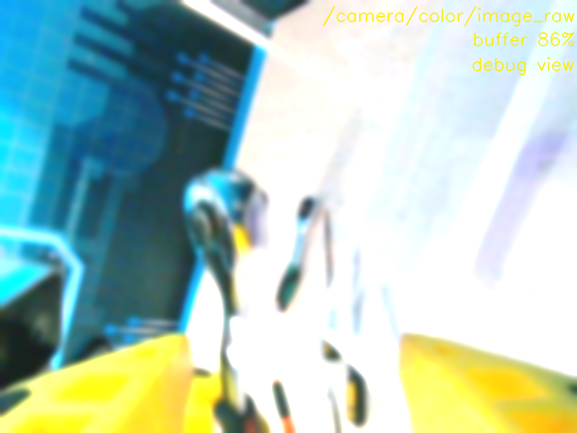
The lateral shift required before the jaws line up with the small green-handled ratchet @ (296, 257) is 0.005 m to the right.
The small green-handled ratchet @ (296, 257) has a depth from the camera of 0.451 m.
